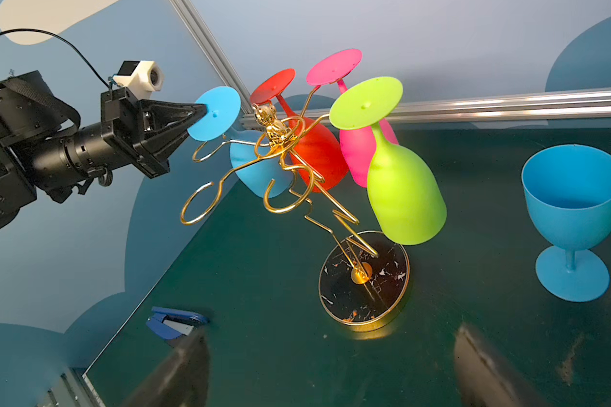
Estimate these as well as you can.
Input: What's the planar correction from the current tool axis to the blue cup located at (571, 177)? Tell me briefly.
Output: Move 278 millimetres to the right and 94 millimetres down.
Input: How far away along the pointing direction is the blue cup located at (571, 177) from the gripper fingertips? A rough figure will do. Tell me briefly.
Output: Approximately 250 millimetres.
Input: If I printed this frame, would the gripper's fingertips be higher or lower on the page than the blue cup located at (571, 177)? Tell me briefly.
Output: In the frame, the gripper's fingertips appear lower than the blue cup located at (571, 177).
